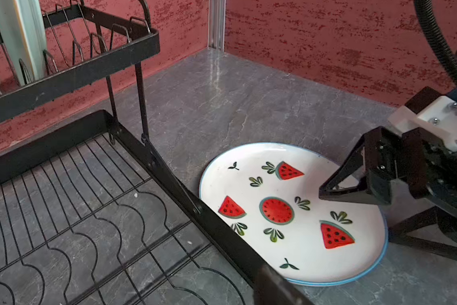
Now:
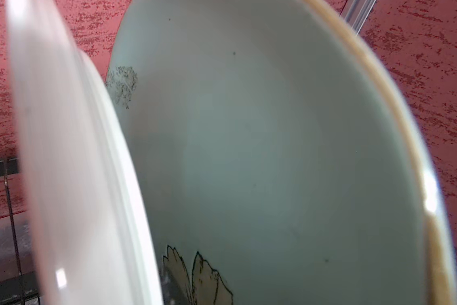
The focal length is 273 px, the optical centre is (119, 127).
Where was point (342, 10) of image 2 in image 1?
out of view
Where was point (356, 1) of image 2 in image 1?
out of view
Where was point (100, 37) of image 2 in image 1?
out of view
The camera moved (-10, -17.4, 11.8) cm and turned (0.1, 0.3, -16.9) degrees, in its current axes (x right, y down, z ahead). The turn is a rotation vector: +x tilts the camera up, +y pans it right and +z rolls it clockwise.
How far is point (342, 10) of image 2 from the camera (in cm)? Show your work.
In image 1: out of view, so can't triangulate
Estimated depth ≈ 54.4 cm
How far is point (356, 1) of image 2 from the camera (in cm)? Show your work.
In image 1: out of view, so can't triangulate
Estimated depth ≈ 52.4 cm
